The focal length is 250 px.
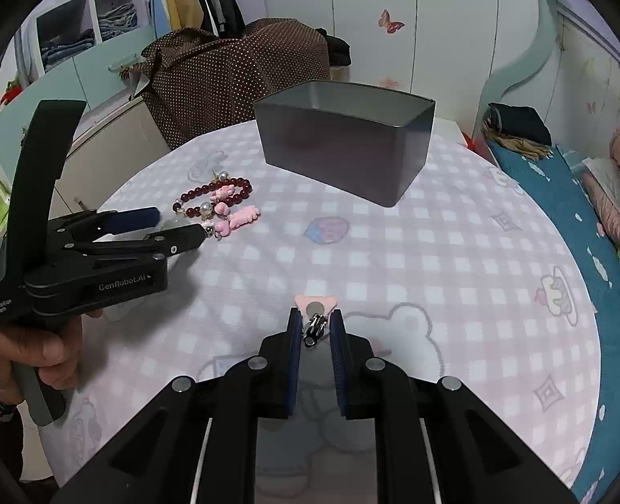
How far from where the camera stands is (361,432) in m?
0.093

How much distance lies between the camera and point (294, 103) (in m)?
0.184

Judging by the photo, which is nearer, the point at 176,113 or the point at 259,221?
the point at 259,221

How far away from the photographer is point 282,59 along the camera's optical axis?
556 millimetres

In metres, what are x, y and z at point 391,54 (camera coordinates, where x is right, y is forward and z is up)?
(0.389, 0.867, 0.955)

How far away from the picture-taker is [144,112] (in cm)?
62.3

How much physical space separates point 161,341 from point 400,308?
0.150m

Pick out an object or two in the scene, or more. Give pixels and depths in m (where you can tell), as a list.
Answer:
- blue sheet [556,218]
- open grey tin box [347,154]: 0.173 m
- round table [455,254]: 0.151 m
- pink ear clip [317,303]: 0.139 m

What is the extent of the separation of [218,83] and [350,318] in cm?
69.7

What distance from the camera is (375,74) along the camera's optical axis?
0.984 metres

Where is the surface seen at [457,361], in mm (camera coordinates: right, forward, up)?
(80, 107, -59)

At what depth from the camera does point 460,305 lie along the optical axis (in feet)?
0.419

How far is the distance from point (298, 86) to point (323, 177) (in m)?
0.120

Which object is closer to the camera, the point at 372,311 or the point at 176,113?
the point at 372,311

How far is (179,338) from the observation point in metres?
0.133

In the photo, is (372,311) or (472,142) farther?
(472,142)

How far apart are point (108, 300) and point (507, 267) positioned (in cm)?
24.7

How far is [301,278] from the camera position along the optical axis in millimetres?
154
